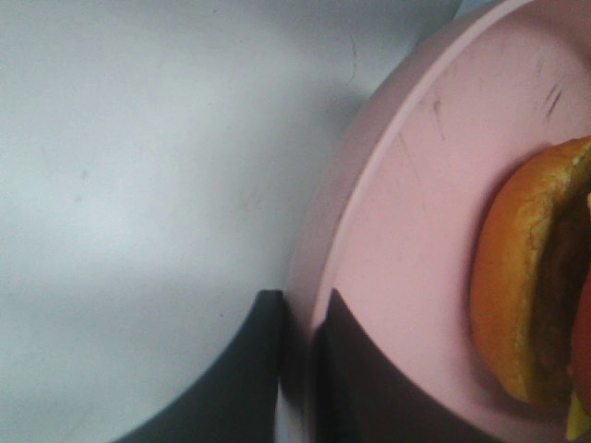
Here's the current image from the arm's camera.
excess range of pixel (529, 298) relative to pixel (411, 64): 38 mm
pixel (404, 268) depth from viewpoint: 145 mm
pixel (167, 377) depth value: 234 mm
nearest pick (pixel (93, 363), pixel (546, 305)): Pixel (546, 305)
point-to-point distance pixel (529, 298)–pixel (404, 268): 41 mm
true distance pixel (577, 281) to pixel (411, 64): 89 mm
